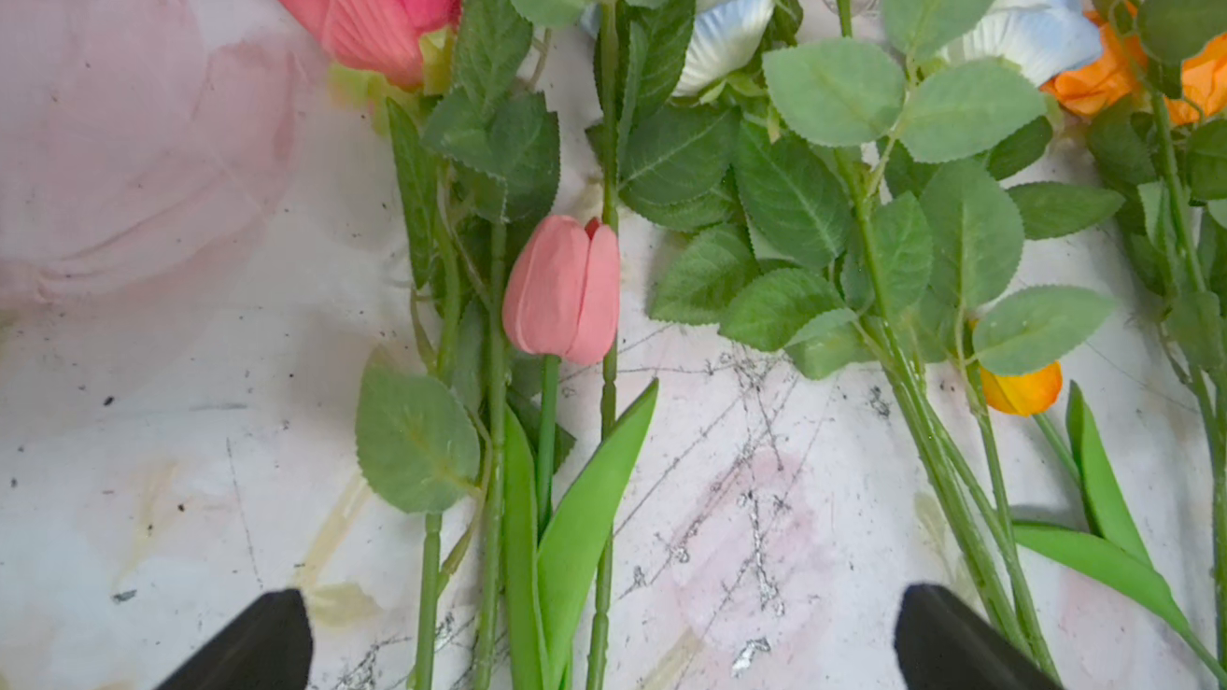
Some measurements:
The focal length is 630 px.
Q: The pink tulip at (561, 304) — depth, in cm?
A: 19.1 centimeters.
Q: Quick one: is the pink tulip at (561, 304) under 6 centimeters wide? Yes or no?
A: Yes.
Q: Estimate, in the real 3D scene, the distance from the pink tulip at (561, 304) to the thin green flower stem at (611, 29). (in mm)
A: 94 millimeters.
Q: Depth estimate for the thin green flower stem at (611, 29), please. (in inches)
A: 8.6 inches.
